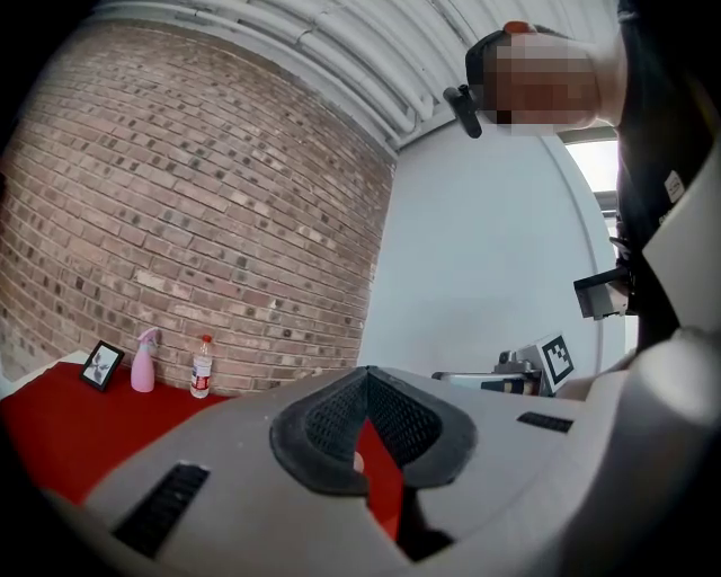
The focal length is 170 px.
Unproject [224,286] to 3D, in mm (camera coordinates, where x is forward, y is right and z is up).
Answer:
(520, -526, -9)

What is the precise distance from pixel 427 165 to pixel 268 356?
1514mm

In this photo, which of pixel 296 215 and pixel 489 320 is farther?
pixel 296 215

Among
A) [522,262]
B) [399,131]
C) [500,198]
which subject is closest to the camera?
[522,262]

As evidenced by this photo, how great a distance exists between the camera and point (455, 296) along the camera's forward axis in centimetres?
68.3

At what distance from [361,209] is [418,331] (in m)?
0.78

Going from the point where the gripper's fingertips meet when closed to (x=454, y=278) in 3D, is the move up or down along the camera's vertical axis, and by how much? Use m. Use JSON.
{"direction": "up", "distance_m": 0.077}

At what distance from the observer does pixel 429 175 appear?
1.01 metres

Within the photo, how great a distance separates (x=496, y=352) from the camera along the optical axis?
50.6 cm

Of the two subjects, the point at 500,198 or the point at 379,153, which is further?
the point at 379,153

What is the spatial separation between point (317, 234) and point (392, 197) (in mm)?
720

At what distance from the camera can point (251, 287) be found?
59.0cm

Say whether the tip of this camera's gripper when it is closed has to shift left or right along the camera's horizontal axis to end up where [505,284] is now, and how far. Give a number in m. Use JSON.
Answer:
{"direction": "right", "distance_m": 0.527}

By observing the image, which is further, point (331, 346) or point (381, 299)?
point (381, 299)

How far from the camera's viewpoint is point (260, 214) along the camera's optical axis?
0.61 metres

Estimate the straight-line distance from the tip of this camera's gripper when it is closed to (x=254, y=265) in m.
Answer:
0.68

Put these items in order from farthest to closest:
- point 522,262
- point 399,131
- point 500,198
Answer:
point 399,131 → point 500,198 → point 522,262

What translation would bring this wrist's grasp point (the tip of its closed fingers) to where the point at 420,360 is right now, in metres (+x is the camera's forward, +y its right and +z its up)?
(0.587, 0.229, -0.283)

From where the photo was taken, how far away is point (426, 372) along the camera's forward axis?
0.66 meters

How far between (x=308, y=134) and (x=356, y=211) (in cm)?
53.8

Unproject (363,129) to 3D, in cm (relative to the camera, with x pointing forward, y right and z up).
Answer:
(105.8, -3.1, 122.2)

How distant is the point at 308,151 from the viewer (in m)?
0.75

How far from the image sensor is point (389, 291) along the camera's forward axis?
944mm

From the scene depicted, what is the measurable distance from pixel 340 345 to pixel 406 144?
179.5 centimetres

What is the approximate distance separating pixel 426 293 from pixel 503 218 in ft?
1.66

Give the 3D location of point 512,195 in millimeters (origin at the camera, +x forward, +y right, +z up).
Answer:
(604, 685, 421)

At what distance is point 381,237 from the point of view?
1119mm
